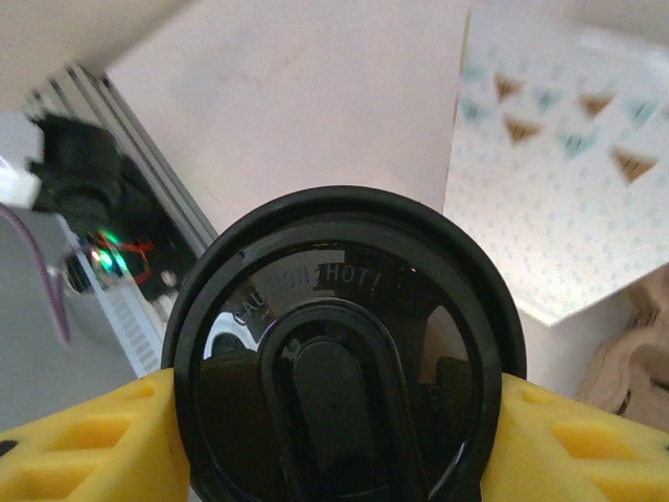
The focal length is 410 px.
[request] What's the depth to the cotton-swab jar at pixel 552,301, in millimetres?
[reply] not in view
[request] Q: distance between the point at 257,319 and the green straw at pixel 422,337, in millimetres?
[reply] not in frame
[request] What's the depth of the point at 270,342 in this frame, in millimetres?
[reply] 87 millimetres
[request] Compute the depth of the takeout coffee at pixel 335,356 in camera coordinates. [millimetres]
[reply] 84 millimetres
